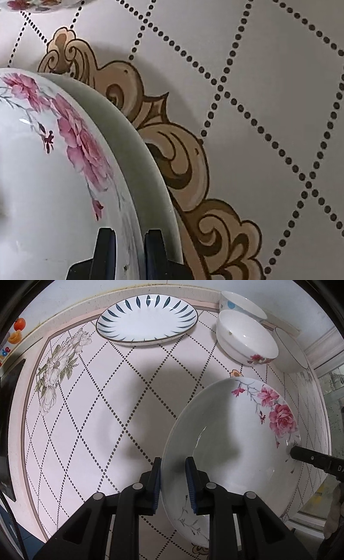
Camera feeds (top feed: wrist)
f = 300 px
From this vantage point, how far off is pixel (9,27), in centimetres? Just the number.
22.8

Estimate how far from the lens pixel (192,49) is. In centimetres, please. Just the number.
16.0

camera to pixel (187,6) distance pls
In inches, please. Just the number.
6.4

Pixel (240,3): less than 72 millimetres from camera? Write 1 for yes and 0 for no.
0

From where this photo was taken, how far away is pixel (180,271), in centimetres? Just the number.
8.8

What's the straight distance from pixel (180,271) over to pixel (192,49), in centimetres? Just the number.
11.4

